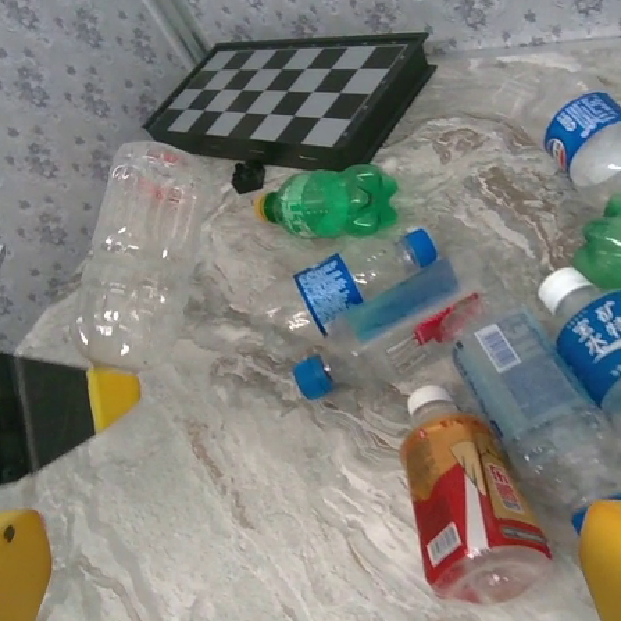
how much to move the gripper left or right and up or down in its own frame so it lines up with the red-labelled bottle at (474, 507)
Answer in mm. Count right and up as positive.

[+84, -129]

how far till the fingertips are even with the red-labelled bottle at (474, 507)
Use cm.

14

